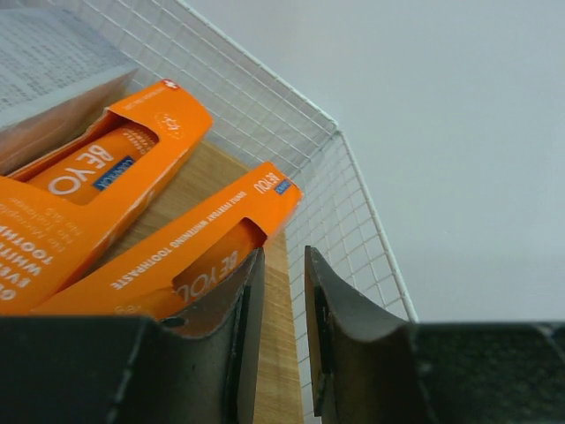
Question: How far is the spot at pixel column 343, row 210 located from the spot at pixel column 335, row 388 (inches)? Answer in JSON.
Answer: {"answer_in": 5.6}

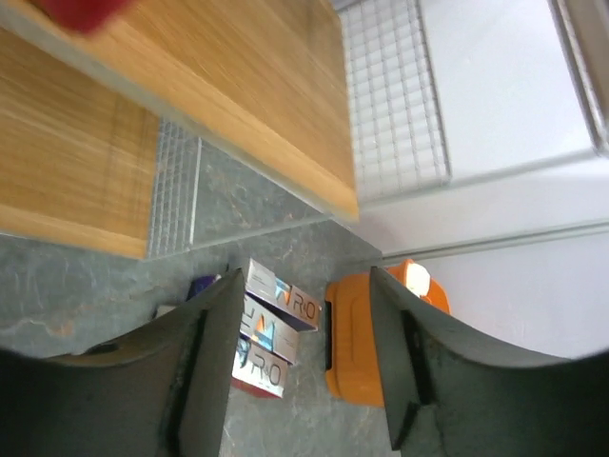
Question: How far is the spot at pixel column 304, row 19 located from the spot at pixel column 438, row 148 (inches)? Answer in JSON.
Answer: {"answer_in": 5.1}

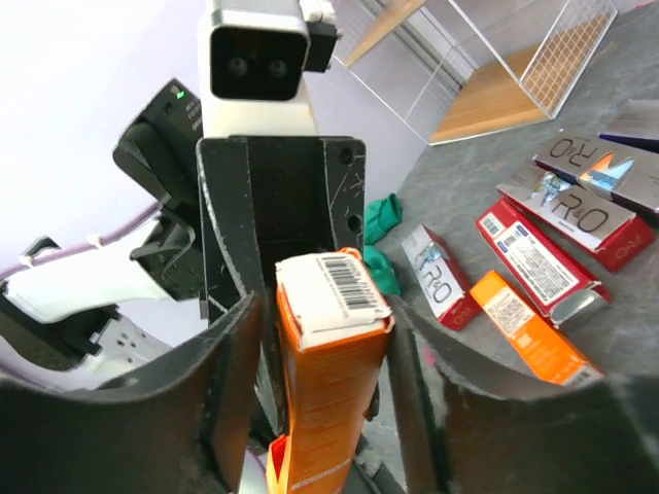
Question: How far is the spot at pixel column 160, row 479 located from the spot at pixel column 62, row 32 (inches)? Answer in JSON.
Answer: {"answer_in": 34.3}

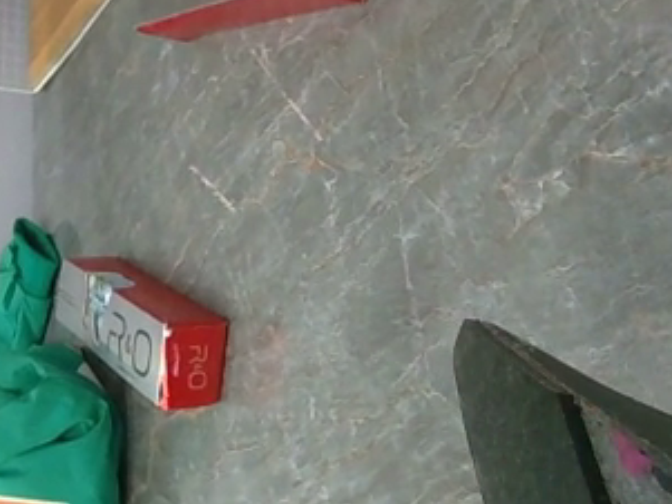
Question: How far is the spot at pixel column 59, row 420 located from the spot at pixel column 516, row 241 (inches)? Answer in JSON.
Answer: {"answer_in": 14.3}

